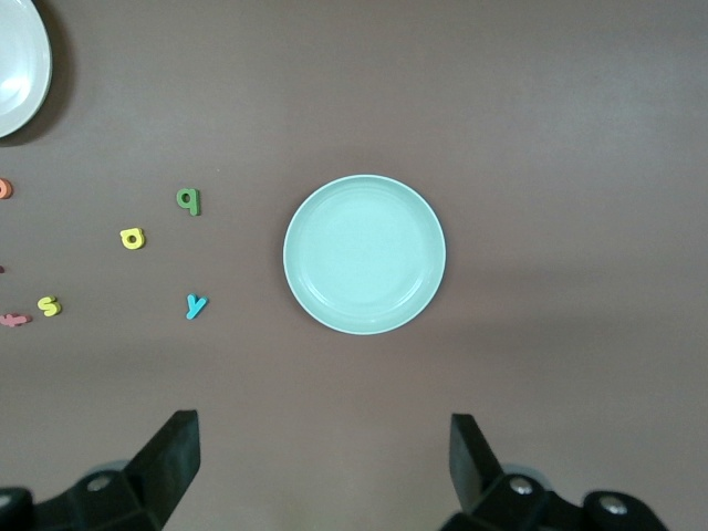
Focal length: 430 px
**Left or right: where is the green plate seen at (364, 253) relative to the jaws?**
Right, no doubt.

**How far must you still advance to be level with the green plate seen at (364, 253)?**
Approx. 388 millimeters.

